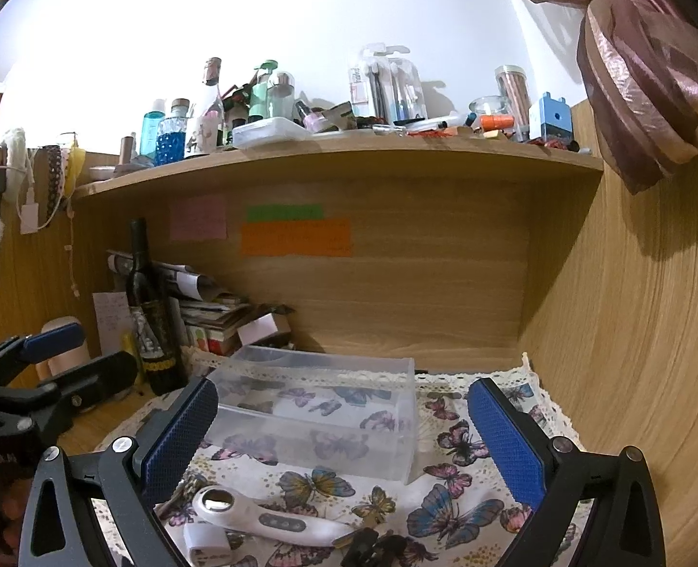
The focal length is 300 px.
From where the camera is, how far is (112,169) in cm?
36.7

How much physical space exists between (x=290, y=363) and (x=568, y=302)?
41.9 centimetres

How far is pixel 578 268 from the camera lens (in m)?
0.299

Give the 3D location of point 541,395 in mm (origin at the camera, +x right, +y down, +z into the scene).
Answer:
(278, 156, 339)

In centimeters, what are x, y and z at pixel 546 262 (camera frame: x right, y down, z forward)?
(30.8, -3.7, 39.1)

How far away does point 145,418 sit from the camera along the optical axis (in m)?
0.328

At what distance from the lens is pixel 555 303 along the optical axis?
357 millimetres

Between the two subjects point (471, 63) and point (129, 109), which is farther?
point (129, 109)

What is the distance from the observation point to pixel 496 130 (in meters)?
0.251

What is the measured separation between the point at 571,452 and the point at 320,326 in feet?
1.659

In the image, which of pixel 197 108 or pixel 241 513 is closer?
pixel 241 513

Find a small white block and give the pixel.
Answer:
(206, 543)

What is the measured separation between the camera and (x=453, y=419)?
14.35 inches

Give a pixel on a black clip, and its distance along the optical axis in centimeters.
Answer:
[375, 552], 17.3 centimeters

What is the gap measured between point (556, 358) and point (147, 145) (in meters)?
0.739

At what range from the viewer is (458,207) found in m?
0.466

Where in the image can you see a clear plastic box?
(321,417)

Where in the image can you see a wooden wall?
(640, 365)

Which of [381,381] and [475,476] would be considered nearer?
[475,476]

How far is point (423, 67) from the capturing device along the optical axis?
435mm

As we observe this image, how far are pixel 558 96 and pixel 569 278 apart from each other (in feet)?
1.023
